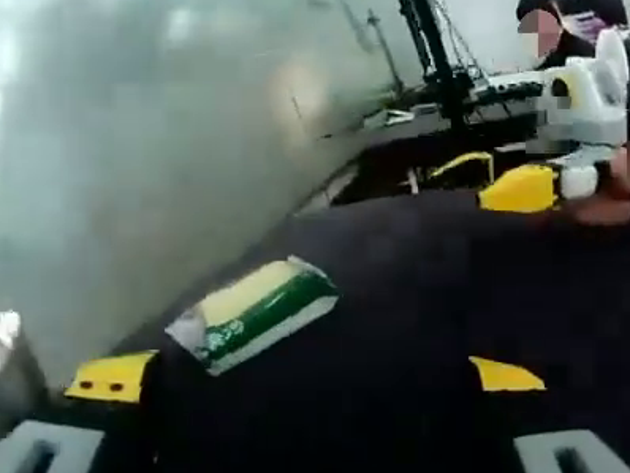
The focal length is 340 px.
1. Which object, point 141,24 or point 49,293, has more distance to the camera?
point 141,24
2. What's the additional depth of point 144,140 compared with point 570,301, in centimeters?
25.5 centimetres
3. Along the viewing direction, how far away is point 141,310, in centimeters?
39.4 centimetres
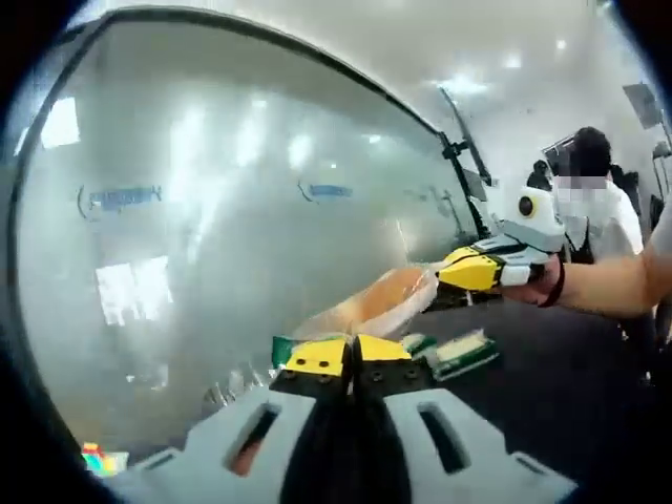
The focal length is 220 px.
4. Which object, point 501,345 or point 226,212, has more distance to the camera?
point 226,212
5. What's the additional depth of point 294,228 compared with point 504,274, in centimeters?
45.3 centimetres
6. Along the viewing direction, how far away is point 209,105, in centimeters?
50.6 centimetres
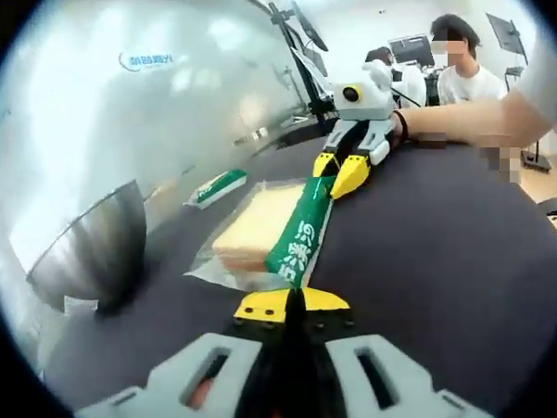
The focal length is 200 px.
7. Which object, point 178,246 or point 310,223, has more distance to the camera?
point 178,246
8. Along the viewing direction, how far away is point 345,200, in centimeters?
21.2 centimetres
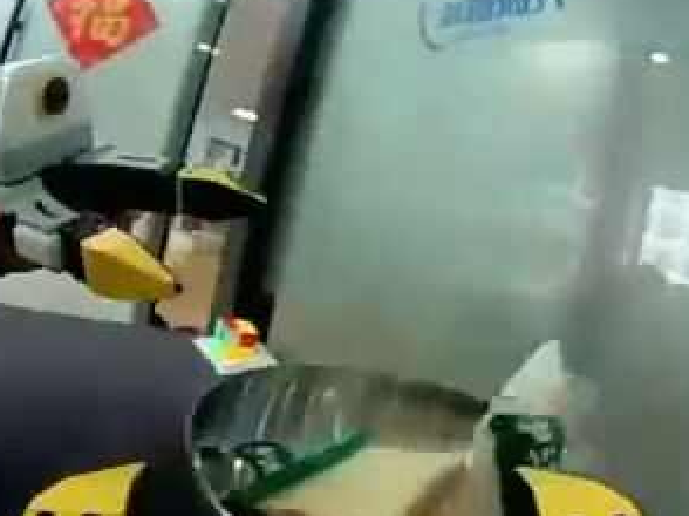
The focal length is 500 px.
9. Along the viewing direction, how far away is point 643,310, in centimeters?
32.8 centimetres
